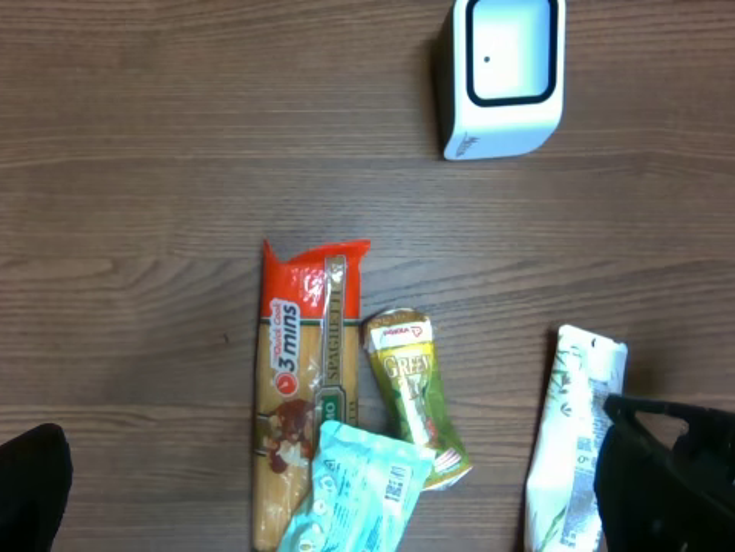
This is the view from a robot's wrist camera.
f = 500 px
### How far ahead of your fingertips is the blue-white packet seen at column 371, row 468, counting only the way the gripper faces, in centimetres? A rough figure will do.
about 19 cm

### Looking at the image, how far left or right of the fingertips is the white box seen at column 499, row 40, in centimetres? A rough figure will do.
right by 14 cm

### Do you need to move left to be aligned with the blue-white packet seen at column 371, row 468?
no

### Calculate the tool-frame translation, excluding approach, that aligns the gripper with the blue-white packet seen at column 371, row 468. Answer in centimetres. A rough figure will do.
right by 3 cm / down by 21 cm

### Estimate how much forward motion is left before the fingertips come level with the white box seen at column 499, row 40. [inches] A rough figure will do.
about 14 in

